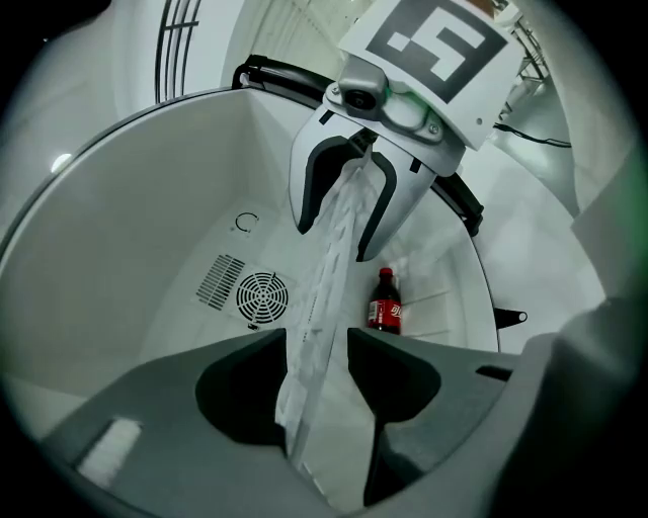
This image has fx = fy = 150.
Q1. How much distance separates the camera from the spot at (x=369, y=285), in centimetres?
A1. Measured from the camera, the spot at (x=369, y=285) is 32 cm away.

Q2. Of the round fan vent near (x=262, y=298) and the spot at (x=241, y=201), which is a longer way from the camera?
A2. Of the round fan vent near (x=262, y=298) and the spot at (x=241, y=201), the more distant from the viewpoint is the spot at (x=241, y=201).

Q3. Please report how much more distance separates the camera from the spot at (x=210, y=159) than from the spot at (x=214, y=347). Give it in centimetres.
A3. Relative to the spot at (x=214, y=347), the spot at (x=210, y=159) is further back by 10 cm.

